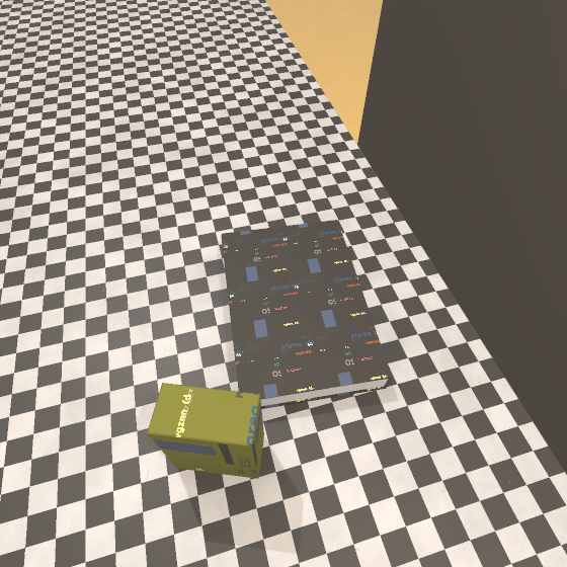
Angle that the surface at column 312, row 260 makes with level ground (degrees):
0
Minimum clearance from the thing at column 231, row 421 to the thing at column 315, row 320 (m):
0.016
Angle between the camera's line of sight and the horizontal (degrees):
54
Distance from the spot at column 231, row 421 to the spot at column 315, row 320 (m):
0.138
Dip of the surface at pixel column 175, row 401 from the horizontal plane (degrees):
0
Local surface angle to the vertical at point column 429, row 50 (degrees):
0
